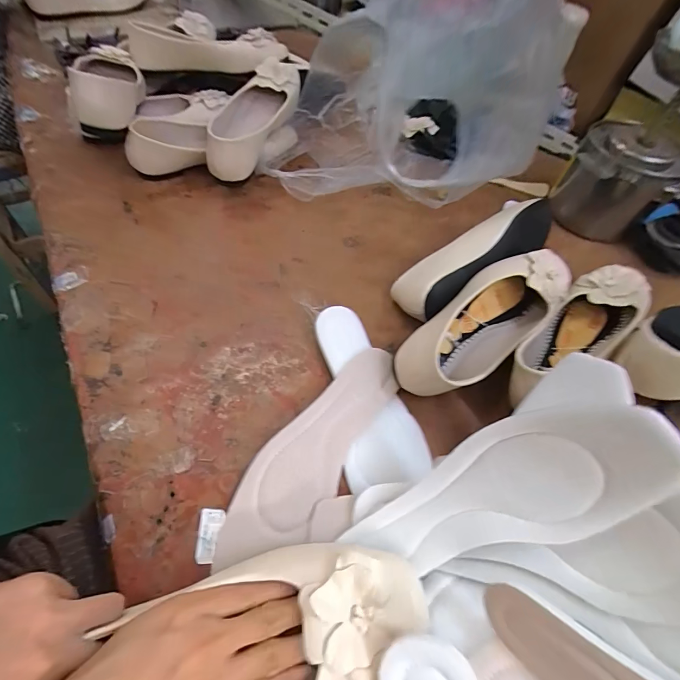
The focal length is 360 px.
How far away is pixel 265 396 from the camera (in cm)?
37.3

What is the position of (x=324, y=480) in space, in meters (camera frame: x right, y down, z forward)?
(-0.014, 0.125, 0.322)

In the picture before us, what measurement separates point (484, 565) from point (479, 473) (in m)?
0.06

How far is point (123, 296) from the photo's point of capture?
0.44 metres

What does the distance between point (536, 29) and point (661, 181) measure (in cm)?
24.6

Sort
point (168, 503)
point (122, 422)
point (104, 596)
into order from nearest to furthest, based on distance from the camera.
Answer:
point (104, 596) < point (168, 503) < point (122, 422)

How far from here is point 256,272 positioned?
462 millimetres

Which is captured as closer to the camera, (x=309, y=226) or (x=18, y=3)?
(x=309, y=226)

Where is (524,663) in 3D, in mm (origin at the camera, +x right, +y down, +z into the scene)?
(114, 200, 224)

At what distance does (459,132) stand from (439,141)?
212mm

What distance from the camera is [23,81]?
0.68 metres

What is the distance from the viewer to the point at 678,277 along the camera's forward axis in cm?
52.1

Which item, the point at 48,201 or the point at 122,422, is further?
the point at 48,201

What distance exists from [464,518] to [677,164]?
0.55 metres

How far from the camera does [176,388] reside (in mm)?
372

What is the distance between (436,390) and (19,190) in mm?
1328

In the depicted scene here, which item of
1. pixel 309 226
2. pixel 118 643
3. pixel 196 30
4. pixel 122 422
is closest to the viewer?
pixel 118 643

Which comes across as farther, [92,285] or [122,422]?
[92,285]

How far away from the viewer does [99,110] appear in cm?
51.7

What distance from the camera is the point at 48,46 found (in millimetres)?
746

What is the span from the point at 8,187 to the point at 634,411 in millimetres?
1481

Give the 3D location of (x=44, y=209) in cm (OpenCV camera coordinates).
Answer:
(-41.8, -18.4, 51.2)

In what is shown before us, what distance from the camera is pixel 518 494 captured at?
0.805 ft
